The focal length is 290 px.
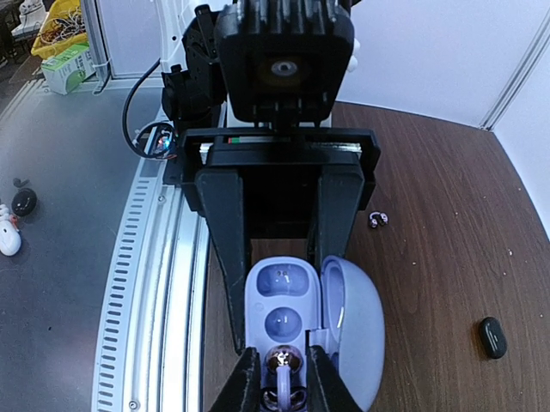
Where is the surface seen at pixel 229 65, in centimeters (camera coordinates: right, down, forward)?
(-1.3, -3.7, 7.2)

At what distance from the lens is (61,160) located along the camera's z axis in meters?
0.407

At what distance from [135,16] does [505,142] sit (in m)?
0.951

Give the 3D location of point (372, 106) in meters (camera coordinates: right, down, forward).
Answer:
(0.205, -0.216, 0.595)

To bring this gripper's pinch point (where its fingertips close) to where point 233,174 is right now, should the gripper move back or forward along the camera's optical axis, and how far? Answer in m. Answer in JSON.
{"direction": "forward", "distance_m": 0.031}

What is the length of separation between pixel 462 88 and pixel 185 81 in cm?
66.3

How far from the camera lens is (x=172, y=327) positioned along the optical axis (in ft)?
0.990

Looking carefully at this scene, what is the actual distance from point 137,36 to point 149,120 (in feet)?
0.667

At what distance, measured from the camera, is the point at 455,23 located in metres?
0.462

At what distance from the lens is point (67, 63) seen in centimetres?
46.9

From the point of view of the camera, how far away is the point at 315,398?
0.073m

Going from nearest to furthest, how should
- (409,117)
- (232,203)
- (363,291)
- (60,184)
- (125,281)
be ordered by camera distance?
(363,291) < (232,203) < (125,281) < (60,184) < (409,117)

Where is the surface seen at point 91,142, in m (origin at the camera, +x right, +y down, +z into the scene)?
(-0.334, -0.109, 0.438)

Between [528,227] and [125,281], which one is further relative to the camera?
[528,227]

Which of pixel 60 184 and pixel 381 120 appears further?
pixel 381 120

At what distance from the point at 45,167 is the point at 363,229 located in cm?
54.2

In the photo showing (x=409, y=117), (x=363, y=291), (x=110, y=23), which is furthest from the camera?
(x=409, y=117)

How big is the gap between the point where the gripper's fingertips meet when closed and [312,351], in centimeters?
1.4

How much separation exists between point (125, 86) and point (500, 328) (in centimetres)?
82.1

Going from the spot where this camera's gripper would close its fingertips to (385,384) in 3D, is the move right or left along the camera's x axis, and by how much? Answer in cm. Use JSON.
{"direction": "right", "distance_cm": 12.6}

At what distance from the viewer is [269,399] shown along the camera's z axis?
0.283 feet

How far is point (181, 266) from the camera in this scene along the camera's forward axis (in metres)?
0.346

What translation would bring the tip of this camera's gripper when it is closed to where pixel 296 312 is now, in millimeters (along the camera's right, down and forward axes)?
(4, -17, 5)

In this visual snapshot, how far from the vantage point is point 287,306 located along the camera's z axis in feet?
0.319

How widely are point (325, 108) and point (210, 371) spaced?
0.987 feet

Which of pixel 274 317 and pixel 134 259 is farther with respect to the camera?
pixel 134 259

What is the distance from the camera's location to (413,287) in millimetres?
367
